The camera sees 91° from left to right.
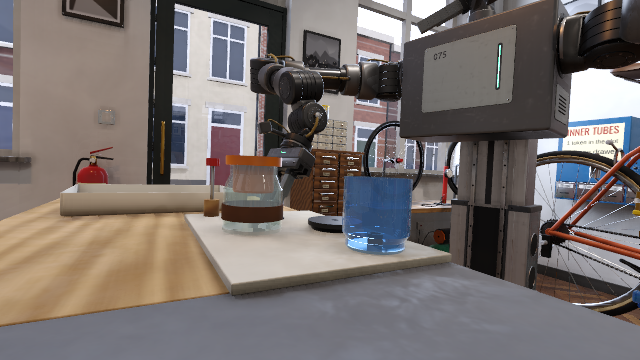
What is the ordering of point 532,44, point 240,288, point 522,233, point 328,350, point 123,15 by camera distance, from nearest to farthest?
point 328,350, point 240,288, point 532,44, point 522,233, point 123,15

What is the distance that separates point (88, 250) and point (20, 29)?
2.22 m

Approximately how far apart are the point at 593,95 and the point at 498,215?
9.721 feet

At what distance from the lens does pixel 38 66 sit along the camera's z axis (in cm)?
176.5

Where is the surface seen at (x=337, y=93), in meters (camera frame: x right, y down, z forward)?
(0.148, -0.730, 2.649)

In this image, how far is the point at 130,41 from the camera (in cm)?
196.2

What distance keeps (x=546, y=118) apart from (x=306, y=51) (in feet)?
7.04

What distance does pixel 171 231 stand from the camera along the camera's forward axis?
0.55 m

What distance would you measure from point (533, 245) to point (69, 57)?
242.8 centimetres

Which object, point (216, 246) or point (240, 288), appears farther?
point (216, 246)

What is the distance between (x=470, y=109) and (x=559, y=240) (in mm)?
903

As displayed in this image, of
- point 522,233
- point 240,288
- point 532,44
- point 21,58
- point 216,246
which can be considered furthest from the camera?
point 21,58

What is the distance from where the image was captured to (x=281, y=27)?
2512 millimetres

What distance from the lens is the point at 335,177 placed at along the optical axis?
223.7 centimetres

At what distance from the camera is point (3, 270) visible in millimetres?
331

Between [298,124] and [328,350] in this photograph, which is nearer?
[328,350]

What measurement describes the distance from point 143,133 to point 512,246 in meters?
2.08

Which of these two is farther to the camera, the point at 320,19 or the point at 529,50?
the point at 320,19

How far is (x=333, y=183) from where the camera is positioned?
223.1cm

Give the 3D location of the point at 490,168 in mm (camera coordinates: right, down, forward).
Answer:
(484, -33, 891)

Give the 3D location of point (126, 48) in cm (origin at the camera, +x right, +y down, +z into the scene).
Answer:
(-120.4, -81.8, 195.4)

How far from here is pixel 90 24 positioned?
186.5 cm

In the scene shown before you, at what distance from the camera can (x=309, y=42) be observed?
2506 millimetres
